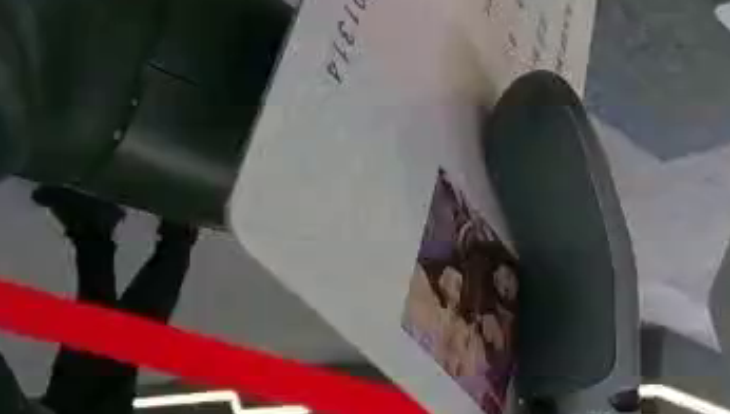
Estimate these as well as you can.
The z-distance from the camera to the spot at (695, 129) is 1.9 meters.
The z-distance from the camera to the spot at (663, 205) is 2.3 meters.
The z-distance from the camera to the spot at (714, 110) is 1.8 meters.
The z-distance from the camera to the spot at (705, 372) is 3.3 meters.
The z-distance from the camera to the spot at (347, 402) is 0.8 meters.
